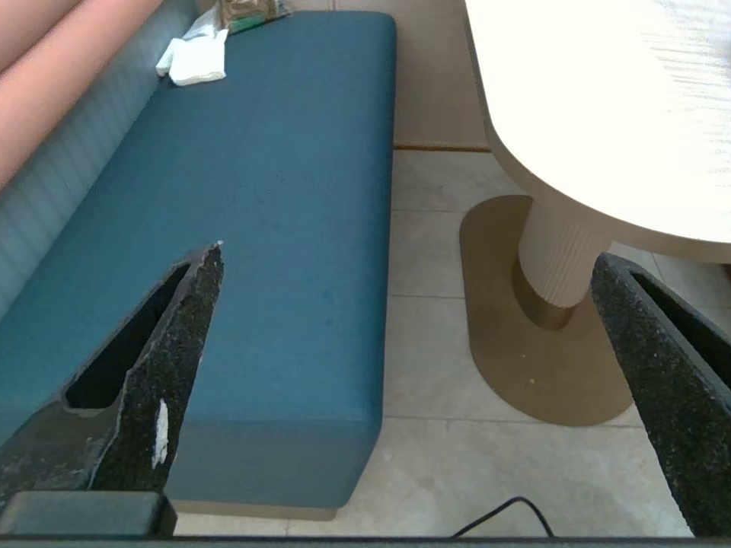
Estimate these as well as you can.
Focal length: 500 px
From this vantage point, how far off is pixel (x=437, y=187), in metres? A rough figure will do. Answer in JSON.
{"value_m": 1.45}
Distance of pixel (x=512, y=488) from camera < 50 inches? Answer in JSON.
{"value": true}
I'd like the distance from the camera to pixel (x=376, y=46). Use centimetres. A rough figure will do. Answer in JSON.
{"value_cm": 112}
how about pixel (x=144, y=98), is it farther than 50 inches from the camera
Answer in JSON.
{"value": false}
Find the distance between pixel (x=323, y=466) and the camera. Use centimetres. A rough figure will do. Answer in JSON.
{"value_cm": 65}
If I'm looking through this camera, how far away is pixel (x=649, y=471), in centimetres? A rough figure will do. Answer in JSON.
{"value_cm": 92}
